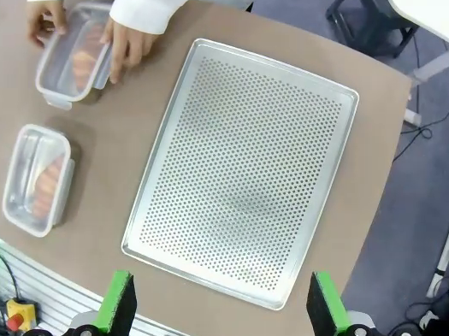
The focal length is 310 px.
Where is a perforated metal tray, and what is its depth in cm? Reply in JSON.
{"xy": [243, 171], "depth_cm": 51.9}
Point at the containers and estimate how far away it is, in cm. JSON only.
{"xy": [38, 179], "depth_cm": 51.1}
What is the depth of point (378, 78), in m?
0.493
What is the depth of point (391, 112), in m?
0.494
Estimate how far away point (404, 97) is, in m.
0.490
